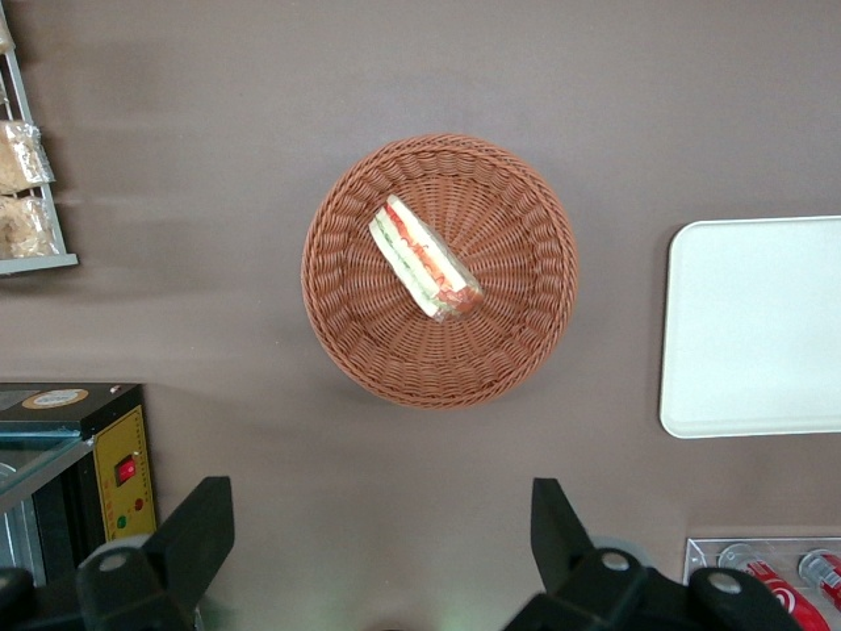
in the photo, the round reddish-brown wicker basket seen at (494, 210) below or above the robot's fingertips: above
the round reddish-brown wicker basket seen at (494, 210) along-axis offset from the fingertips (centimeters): 42.7
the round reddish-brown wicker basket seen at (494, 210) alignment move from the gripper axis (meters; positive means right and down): [0.093, -0.107]
